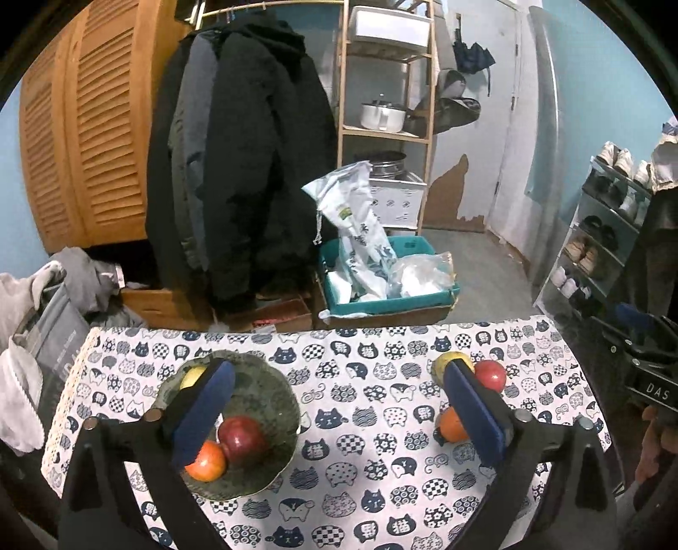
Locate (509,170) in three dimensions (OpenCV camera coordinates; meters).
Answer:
(1.249, -0.833, 1.443)

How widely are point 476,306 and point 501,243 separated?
0.870 m

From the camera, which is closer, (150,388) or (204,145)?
(150,388)

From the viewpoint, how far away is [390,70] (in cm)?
76.1

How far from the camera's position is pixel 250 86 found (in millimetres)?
424

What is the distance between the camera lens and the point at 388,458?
308 mm

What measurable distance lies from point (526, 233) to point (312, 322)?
1.611 meters

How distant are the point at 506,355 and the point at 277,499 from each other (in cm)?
51.0

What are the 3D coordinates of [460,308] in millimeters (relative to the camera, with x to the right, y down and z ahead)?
(590, 108, 1143)

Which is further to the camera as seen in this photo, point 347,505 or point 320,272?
point 320,272

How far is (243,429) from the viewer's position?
0.285 m

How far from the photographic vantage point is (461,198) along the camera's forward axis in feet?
5.414

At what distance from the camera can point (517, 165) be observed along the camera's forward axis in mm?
1372

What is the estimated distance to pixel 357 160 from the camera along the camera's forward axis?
87.1 centimetres

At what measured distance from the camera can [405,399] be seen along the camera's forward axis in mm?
391

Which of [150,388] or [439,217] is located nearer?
[150,388]

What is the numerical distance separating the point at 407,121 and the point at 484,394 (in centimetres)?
101.0

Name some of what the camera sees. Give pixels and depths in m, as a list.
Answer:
- dark green bowl [271, 406]: 0.373 m
- cat-print tablecloth [373, 423]: 0.349 m
